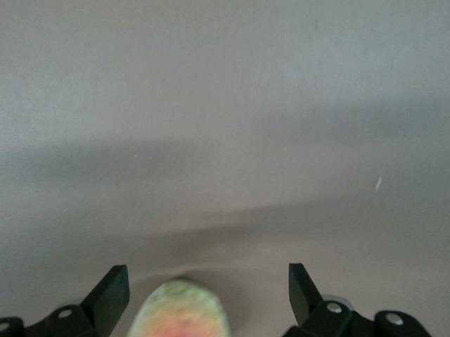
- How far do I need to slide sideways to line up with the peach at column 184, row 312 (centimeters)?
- 2.1 centimeters to the left
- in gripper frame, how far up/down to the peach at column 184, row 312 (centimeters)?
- 5.6 centimeters down
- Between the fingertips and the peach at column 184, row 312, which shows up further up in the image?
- The fingertips
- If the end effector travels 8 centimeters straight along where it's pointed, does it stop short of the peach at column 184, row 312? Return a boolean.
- False
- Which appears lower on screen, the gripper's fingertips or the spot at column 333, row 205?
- The gripper's fingertips
